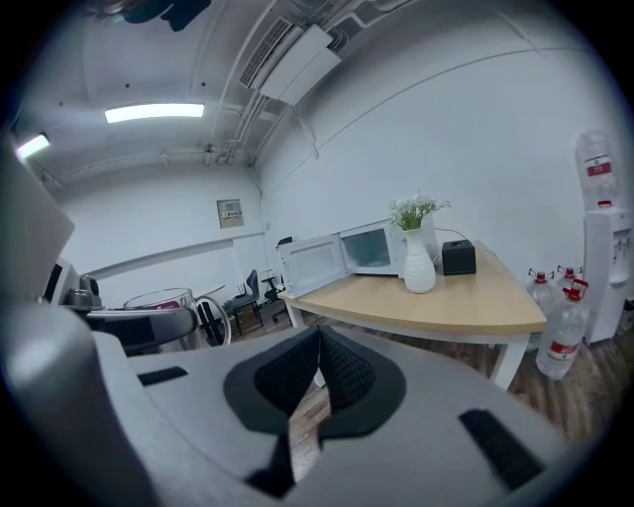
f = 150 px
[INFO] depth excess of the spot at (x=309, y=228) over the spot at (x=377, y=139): 0.95 metres
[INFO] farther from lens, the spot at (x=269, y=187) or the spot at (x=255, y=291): the spot at (x=269, y=187)
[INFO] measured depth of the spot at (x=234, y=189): 2.70 metres
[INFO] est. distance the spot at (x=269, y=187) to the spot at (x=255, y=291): 1.97 metres
